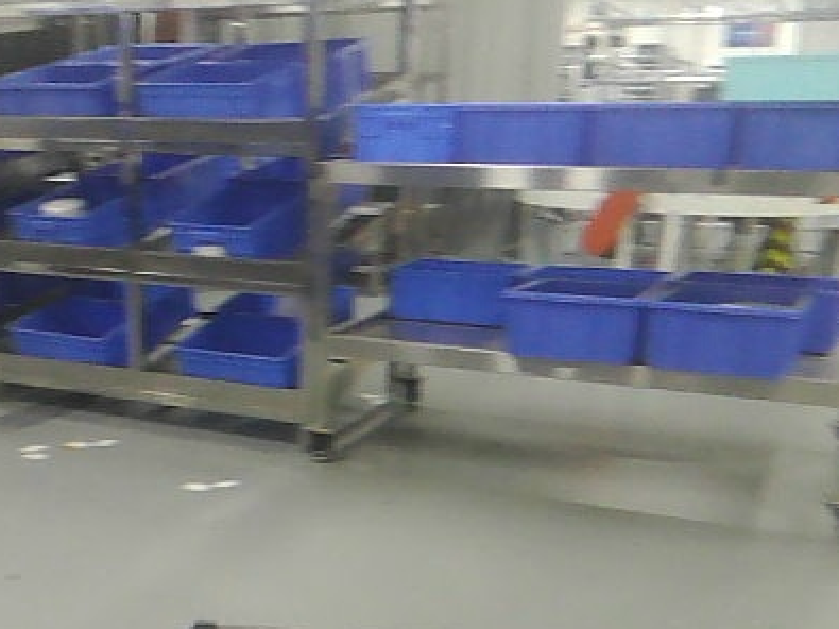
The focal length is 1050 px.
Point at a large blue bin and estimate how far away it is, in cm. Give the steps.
Position in the image: (574, 315)
Edge pixels: (505, 311), (641, 317)
Apparent size = √((641 − 505)² + (317 − 311)²) = 136 px
Physical size ≈ 32.2 cm
Distance = focal length × physical size ÷ apparent size = 1050 × 32.2 ÷ 136 = 248.6 cm
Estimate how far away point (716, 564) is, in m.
2.325
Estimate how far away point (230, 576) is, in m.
2.288
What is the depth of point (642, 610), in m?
2.135
